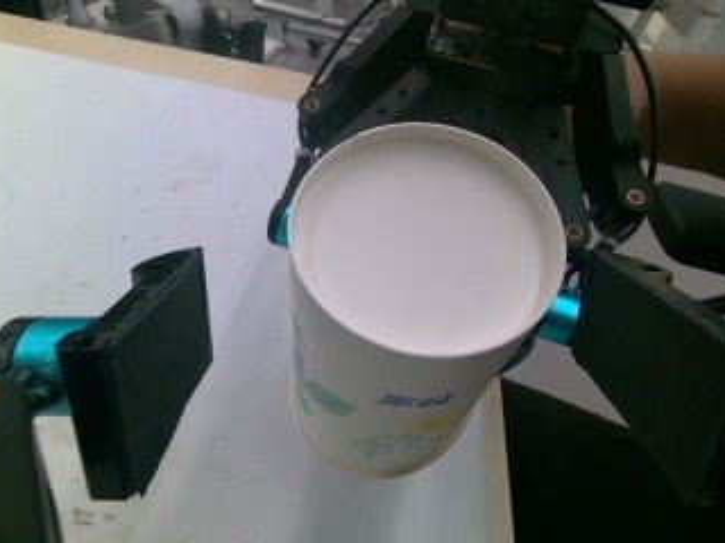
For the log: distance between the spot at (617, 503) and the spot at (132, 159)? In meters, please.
about 0.418 meters
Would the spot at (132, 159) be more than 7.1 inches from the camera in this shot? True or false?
true
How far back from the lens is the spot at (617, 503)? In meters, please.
about 0.332 meters
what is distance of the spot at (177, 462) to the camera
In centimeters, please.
about 20.9 centimeters
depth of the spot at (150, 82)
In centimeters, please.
about 45.1 centimeters
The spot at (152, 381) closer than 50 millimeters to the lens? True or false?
false
